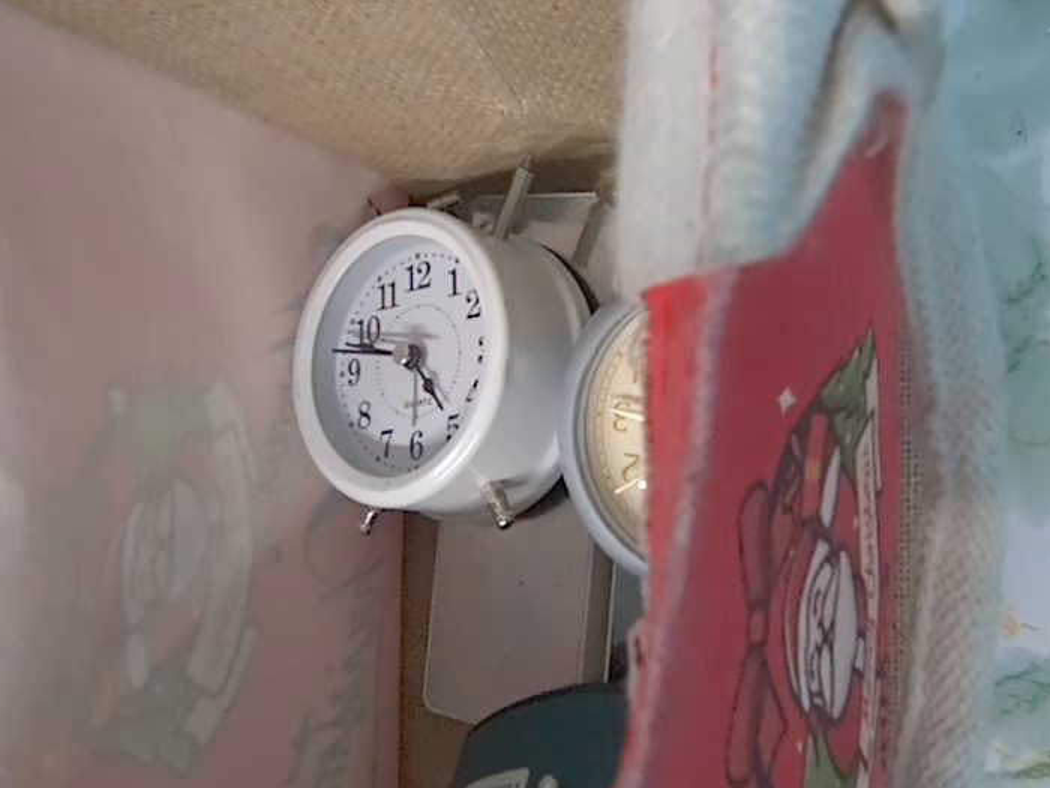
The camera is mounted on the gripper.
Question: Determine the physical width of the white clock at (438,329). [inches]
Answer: Approximately 3.2 inches.

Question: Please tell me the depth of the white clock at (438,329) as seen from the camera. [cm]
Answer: Approximately 29.2 centimetres.

